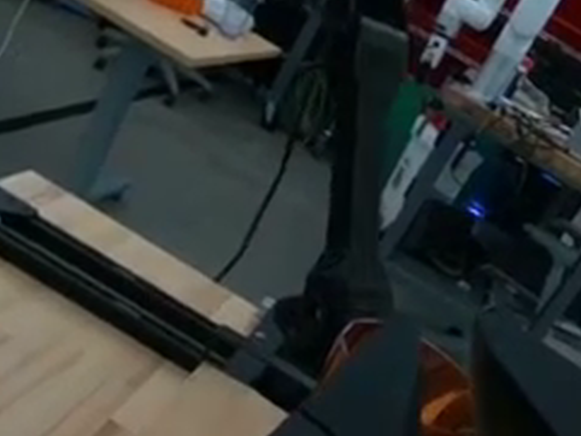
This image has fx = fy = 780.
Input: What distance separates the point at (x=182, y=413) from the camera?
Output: 47.5 cm
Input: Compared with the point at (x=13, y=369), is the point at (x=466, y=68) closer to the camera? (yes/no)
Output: no
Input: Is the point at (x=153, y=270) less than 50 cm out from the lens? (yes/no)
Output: no
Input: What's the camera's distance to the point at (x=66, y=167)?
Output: 327.0 cm
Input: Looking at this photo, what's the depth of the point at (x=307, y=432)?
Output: 7.1 cm
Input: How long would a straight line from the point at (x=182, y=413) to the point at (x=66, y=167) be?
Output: 293.1 cm
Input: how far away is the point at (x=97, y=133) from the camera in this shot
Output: 261.3 cm
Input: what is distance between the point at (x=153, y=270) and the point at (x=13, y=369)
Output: 26.0 cm
